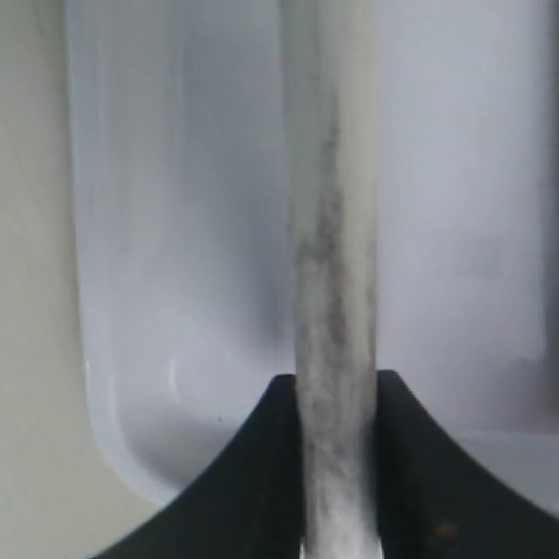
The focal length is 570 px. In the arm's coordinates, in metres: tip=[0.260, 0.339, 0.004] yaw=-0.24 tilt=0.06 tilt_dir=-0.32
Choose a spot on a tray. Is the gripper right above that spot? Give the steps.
Tray: at (190, 233)
Going straight down, the gripper lands at: (334, 420)
Gap right in the picture ≈ -0.030 m
Gap up in the picture ≈ 0.036 m
Picture right, in the arm's axes = (cos(yaw), sin(yaw)) = (cos(-0.24), sin(-0.24)) = (0.971, -0.238)
Picture up, in the arm's axes = (-sin(yaw), cos(yaw)) = (0.238, 0.971)
Move = gap right × picture right + gap up × picture up = -0.030 × (0.971, -0.238) + 0.036 × (0.238, 0.971) = (-0.021, 0.042) m
Goal = tip + move = (0.260, 0.339) + (-0.021, 0.042) = (0.239, 0.381) m
Length of the move = √((-0.021)² + 0.042²) = 0.047 m
Lined up (within 0.02 m)? 0.047 ≥ 0.02, so no
